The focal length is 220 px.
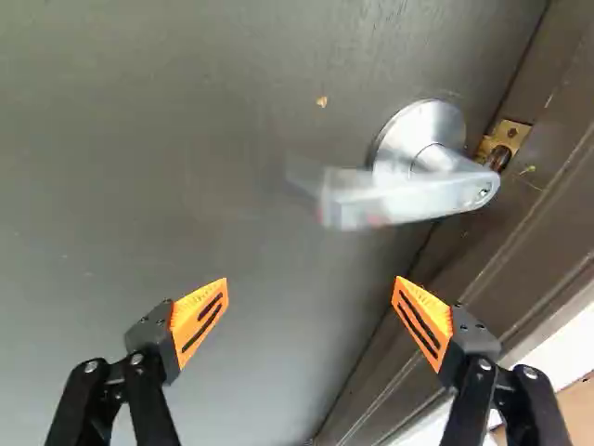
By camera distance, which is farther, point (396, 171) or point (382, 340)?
point (382, 340)

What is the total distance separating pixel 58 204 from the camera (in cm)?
12.7

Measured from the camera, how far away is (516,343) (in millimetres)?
185

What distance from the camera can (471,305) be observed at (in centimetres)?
21.5

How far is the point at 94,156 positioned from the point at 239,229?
0.292ft

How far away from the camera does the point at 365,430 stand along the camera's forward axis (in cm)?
41.4

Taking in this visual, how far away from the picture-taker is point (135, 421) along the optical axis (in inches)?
3.18

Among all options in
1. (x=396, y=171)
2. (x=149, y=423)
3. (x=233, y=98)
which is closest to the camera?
(x=149, y=423)

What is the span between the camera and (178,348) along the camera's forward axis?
0.405 ft

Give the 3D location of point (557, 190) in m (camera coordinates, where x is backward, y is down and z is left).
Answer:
(-0.150, -0.030, -0.177)

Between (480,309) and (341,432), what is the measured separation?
1.603 ft

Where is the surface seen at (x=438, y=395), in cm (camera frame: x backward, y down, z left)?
(-26.0, 19.3, -15.9)

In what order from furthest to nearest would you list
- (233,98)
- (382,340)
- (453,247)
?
(382,340), (453,247), (233,98)

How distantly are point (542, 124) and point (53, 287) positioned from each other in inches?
14.54

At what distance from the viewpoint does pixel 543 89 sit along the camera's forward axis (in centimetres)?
14.4

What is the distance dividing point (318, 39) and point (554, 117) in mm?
170

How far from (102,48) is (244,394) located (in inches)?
15.14

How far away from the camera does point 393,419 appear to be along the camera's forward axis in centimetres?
33.8

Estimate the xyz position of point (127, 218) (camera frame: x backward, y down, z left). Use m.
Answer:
(-0.140, -0.009, 0.113)

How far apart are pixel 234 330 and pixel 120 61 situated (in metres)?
0.221

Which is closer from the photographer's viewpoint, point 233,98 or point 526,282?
point 233,98

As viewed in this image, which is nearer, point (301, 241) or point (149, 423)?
point (149, 423)

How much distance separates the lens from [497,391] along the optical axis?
0.327ft
